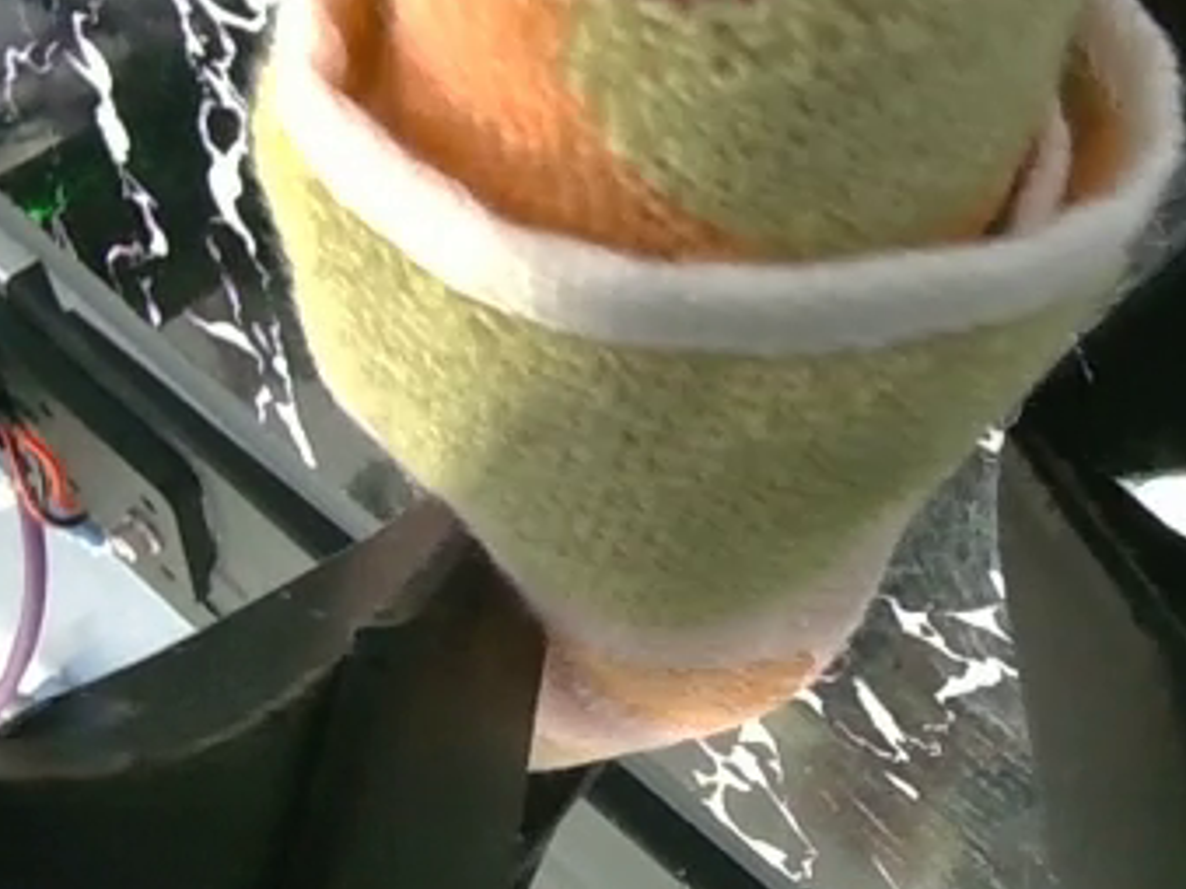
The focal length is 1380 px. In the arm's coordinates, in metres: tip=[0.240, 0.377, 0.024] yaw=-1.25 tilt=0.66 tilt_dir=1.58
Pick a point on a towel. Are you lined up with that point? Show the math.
Towel: pixel (715, 120)
Spot straight below the gripper: (862, 371)
Error right in the image ≈ 0.021 m, ignoring height (the point only appears left of the landing spot because of the viewpoint)
Error up in the image ≈ 0.068 m
Image right, in the arm's axes = (cos(yaw), sin(yaw)) = (cos(-1.25), sin(-1.25)) = (0.315, -0.949)
Image up, in the arm's axes = (-sin(yaw), cos(yaw)) = (0.949, 0.315)
Move = error right × image right + error up × image up = 0.021 × (0.315, -0.949) + 0.068 × (0.949, 0.315) = (0.071, 0.001) m
Target = tip + move = (0.240, 0.377) + (0.071, 0.001) = (0.311, 0.378) m
Length of the move = √(0.071² + 0.001²) = 0.071 m
Lined up (within 0.02 m)? 0.071 ≥ 0.02, so no
